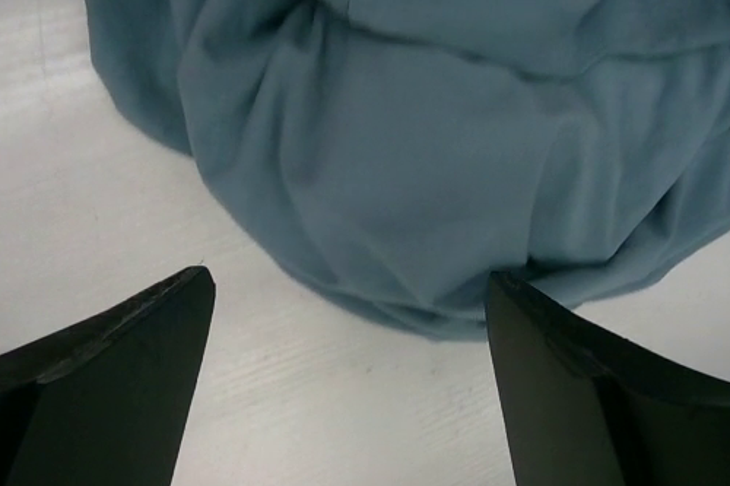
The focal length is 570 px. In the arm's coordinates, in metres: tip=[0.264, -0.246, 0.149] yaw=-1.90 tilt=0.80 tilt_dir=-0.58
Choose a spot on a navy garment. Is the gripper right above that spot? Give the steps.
Navy garment: at (435, 72)
Going straight down, the gripper lands at: (309, 242)
Error right in the picture ≈ 0.047 m
Error up in the picture ≈ 0.063 m
Picture right, in the arm's axes = (cos(yaw), sin(yaw)) = (cos(-1.90), sin(-1.90)) = (-0.323, -0.946)
Picture up, in the arm's axes = (-sin(yaw), cos(yaw)) = (0.946, -0.323)
Move = error right · picture right + error up · picture up = 0.047 · (-0.323, -0.946) + 0.063 · (0.946, -0.323) = (0.044, -0.065) m
Goal = tip + move = (0.264, -0.246) + (0.044, -0.065) = (0.308, -0.311) m
Length of the move = √(0.044² + (-0.065)²) = 0.078 m
Lined up (within 0.02 m)? 0.078 ≥ 0.02, so no
